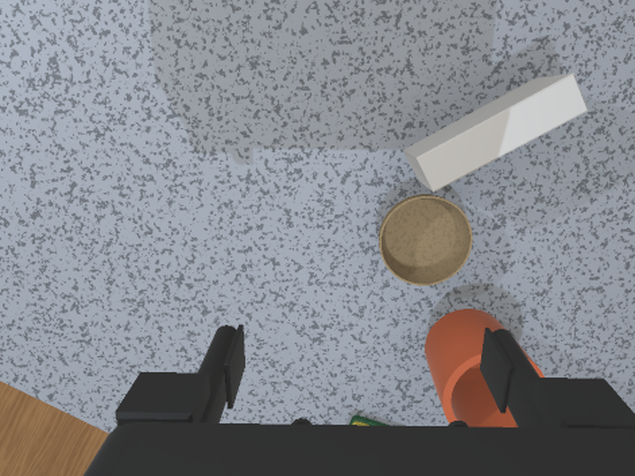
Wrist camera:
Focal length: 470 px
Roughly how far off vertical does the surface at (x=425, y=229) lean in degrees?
90 deg
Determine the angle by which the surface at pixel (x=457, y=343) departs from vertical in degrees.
1 deg
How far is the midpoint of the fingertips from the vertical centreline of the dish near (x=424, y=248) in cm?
4 cm
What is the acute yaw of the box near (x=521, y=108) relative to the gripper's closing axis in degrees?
29 deg
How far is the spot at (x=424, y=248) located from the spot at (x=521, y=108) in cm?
10 cm
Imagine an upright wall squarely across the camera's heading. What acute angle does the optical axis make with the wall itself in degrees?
15 deg
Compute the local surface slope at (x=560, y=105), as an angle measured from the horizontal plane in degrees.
0 deg
